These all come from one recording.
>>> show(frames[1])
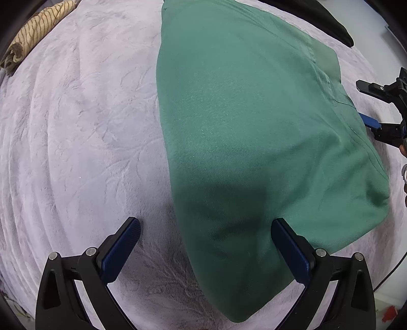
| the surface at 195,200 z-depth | 11 cm |
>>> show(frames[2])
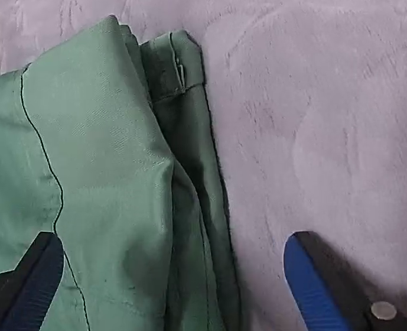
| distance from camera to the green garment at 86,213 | 15 cm |
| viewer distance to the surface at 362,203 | 10 cm |
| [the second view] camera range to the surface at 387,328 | 7 cm |
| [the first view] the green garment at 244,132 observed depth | 12 cm |
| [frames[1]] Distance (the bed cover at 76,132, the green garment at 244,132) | 16 cm |
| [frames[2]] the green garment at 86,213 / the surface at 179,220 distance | 5 cm |
